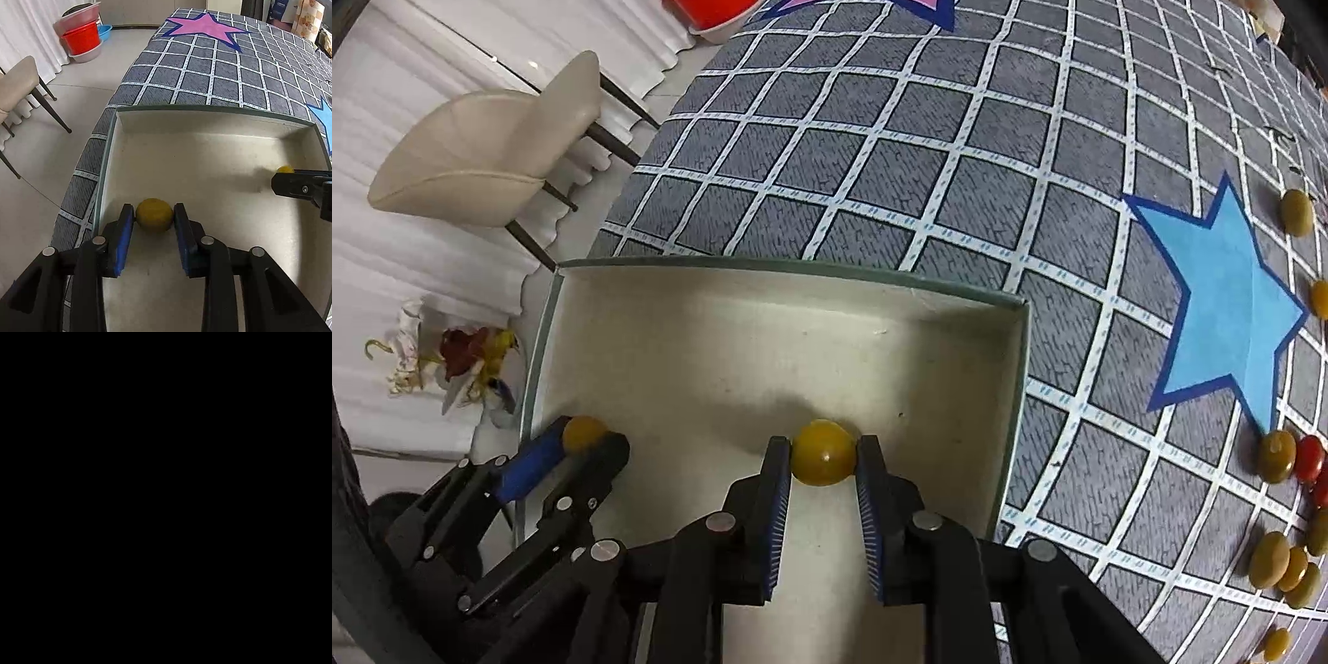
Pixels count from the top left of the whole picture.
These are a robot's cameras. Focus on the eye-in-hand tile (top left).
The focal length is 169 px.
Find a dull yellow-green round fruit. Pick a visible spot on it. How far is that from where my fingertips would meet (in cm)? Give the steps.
Where the fingertips would meet: at (153, 208), depth ≈ 13.1 cm
Dull yellow-green round fruit: at (154, 215), depth ≈ 10.7 cm
Forward = object depth - fingertip depth = 10.7 - 13.1 = -2.4 cm
Right of the fingertips ≈ 0.1 cm
Down from the fingertips ≈ -0.2 cm
Straight-line distance = sqrt(forward^2 + right^2 + down^2) = sqrt((-2.4)^2 + 0.1^2 + (-0.2)^2) = 2.4 cm
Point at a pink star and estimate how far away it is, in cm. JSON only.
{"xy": [204, 27], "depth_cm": 26.7}
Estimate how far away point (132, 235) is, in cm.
12.4
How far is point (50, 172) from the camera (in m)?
0.800
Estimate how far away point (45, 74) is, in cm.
108.0
